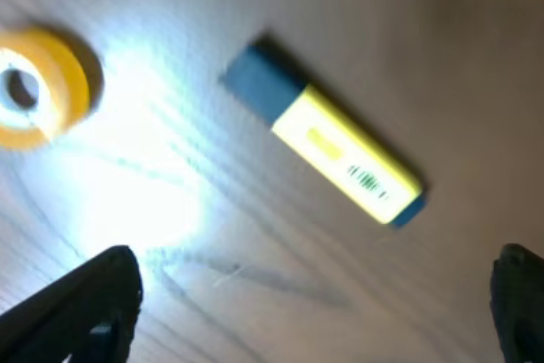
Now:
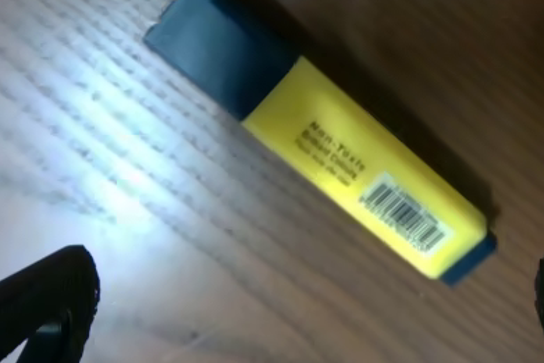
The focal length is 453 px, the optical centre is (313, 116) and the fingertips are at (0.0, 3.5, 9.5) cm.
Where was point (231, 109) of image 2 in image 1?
[264, 120]
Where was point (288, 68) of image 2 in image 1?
[299, 94]
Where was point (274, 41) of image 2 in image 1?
[292, 80]
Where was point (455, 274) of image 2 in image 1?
[398, 222]
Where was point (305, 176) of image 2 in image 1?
[307, 160]
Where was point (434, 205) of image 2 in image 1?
[386, 178]
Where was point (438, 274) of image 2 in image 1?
[387, 221]
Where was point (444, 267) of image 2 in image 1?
[391, 217]
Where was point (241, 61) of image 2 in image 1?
[273, 92]
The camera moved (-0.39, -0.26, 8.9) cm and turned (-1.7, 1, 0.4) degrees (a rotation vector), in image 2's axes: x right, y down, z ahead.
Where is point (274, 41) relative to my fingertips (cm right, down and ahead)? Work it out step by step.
Match in image 1: (292, 80)
Lens distortion: small
Without the rotation = (292, 80) rotated by (1.7, -1, -0.4) degrees = (284, 67)
Disparity in y = 67 − 41 = 26 px
Pixels from centre = 67 − 116 = -49 px
Depth = (focal length × move down − pixels from centre × move ahead) ÷ disparity = (453 × (-0.26) − (-49) × 8.9) ÷ 26 = (-117.78 − (-436.1)) ÷ 26 = 318.32 ÷ 26 = 12.2 cm
Right of the camera = (x − centre x) × depth ÷ focal length = (274 − 313) × 12.2 ÷ 453 = -1.1 cm
Down from the camera = (y − centre y) × depth ÷ focal length = (41 − 116) × 12.2 ÷ 453 = -2.0 cm
Offset = (right, down, depth) − fingertips = (-1.1, -2.0, 12.2) − (0.0, 3.5, 9.5) = (-1.1, -5.5, 2.7) cm
Between the fingers? no
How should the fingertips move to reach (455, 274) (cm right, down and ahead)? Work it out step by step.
Match in image 1: (398, 222)
Lens distortion: small
Without the rotation = (398, 222) rotated by (1.7, -1, -0.4) degrees = (390, 207)
Disparity in y = 207 − 274 = -67 px
Pixels from centre = 207 − 116 = 91 px
Depth = (focal length × move down − pixels from centre × move ahead) ÷ disparity = (453 × (-0.26) − 91 × 8.9) ÷ (-67) = (-117.78 − 809.9) ÷ (-67) = -927.68 ÷ (-67) = 13.8 cm
Right of the camera = (x − centre x) × depth ÷ focal length = (455 − 313) × 13.8 ÷ 453 = 4.3 cm
Down from the camera = (y − centre y) × depth ÷ focal length = (274 − 116) × 13.8 ÷ 453 = 4.8 cm
Offset = (right, down, depth) − fingertips = (4.3, 4.8, 13.8) − (0.0, 3.5, 9.5) = (4.3, 1.3, 4.3) cm
Between the fingers? no
